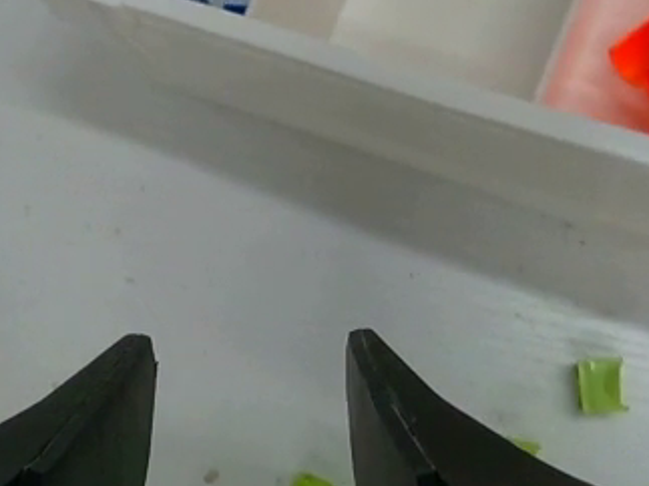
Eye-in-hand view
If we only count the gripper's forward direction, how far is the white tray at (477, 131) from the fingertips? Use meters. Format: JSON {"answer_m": 0.067}
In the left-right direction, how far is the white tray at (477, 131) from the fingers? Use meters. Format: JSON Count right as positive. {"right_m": 0.055}
